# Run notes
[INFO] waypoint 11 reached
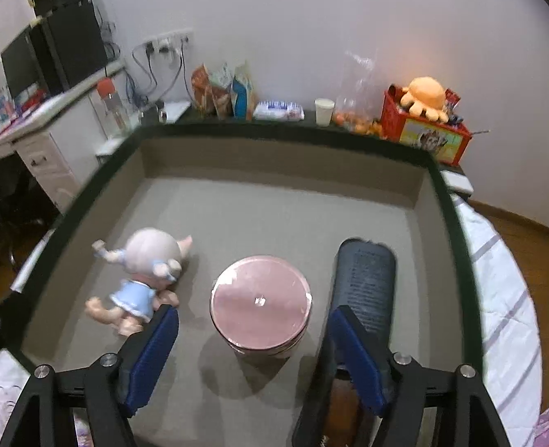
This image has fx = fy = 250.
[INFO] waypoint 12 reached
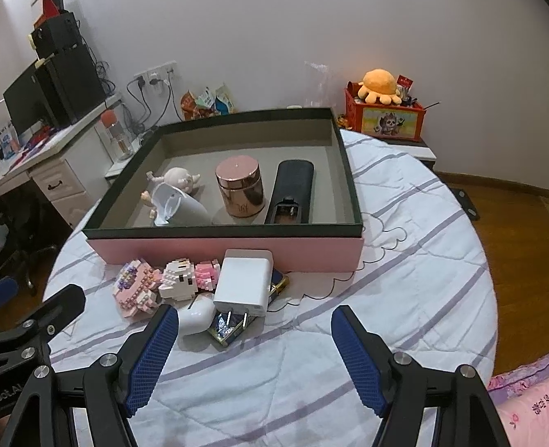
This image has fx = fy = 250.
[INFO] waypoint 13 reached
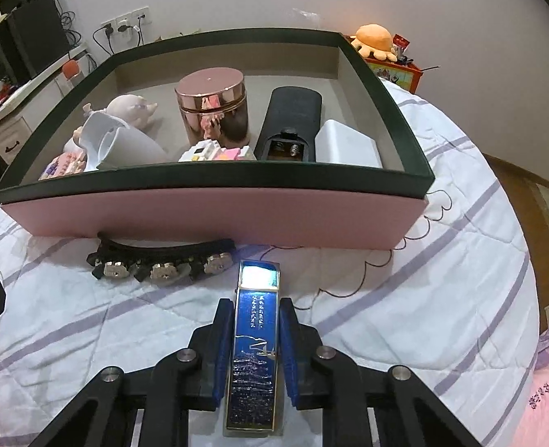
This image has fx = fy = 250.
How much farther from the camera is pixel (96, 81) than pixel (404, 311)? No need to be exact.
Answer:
Roughly 8cm farther from the camera.
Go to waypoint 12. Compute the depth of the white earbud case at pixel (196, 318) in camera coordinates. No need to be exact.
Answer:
About 17cm.
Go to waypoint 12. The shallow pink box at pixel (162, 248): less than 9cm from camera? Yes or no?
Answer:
no
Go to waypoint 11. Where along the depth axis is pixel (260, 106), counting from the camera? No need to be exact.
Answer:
Estimated at 91cm.
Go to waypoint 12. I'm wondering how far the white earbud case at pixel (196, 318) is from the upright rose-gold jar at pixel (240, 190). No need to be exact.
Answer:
Straight line: 12cm.
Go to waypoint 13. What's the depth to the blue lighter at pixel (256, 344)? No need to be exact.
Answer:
Looks like 9cm.
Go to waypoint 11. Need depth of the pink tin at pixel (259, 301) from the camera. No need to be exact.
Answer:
I'd estimate 10cm.
